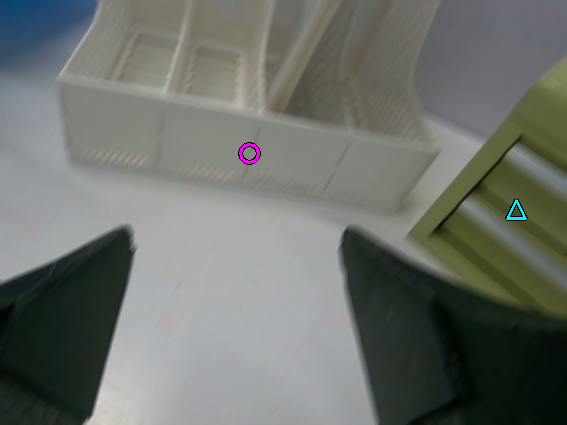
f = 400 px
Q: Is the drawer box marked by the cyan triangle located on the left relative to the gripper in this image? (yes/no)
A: no
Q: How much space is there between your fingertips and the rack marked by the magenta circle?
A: The rack marked by the magenta circle is 8.1 in away.
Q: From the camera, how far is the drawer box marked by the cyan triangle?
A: It's 12.5 in away.
